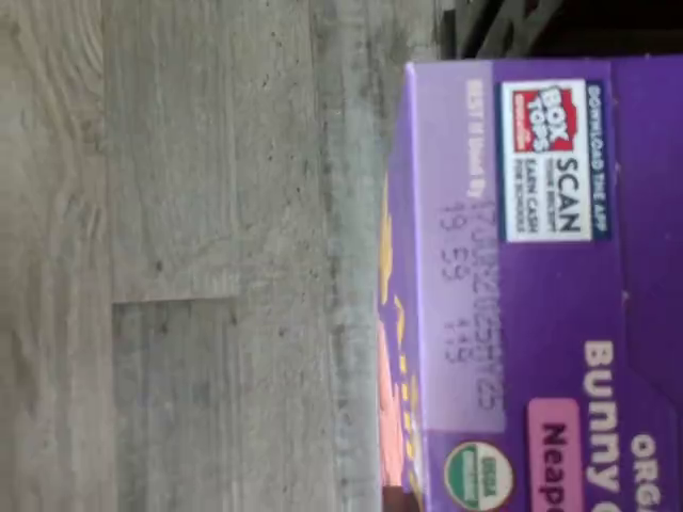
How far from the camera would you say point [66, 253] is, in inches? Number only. 17.0
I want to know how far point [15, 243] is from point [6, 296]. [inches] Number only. 1.4
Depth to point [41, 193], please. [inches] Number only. 17.1
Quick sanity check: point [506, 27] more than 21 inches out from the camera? No
